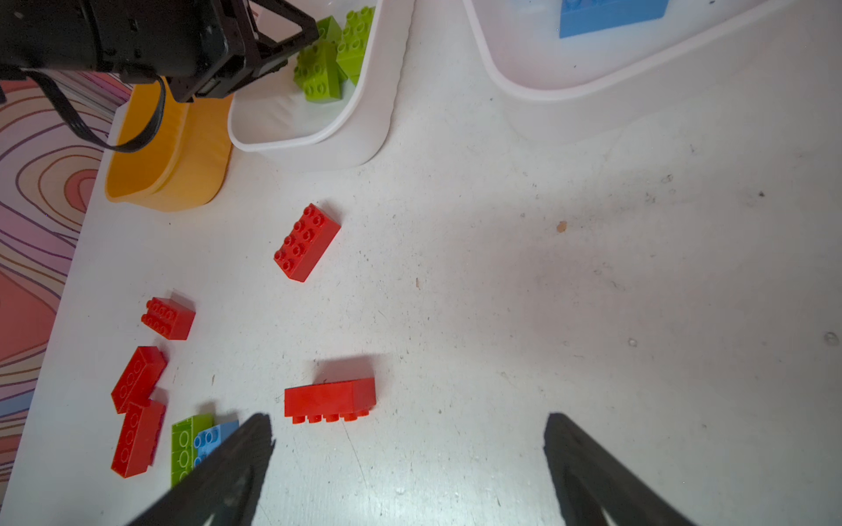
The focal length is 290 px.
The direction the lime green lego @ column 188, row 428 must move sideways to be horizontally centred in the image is right.
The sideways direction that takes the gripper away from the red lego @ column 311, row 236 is right.
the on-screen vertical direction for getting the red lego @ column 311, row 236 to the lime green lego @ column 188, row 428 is down
